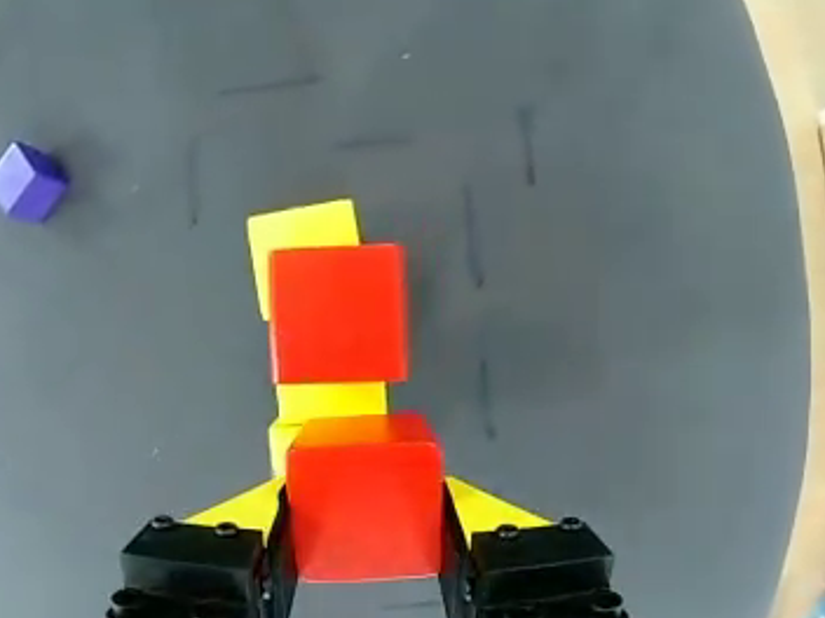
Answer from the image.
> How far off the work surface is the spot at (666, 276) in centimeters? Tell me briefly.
Relative to the work surface, the height of the spot at (666, 276) is 0.0 centimetres.
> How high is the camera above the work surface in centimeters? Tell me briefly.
The lens's height over the work surface is 22.2 centimetres.
